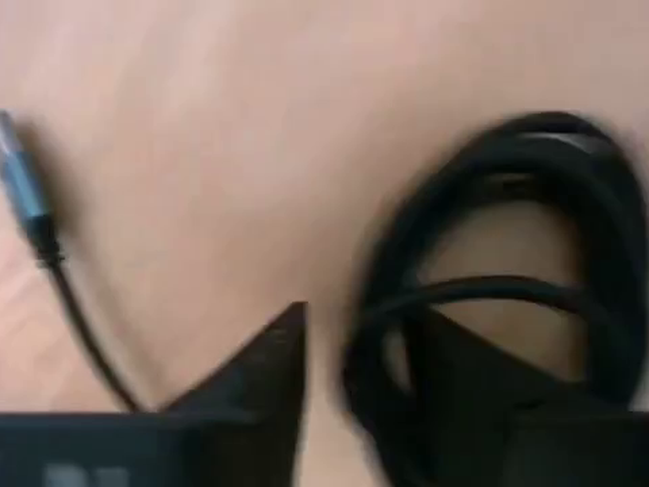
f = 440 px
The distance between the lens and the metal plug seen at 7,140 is 12 cm.
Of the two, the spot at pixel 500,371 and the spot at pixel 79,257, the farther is the spot at pixel 79,257.
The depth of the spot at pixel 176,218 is 12 cm.
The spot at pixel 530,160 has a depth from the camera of 10 cm.
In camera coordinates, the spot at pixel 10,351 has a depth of 13 cm.
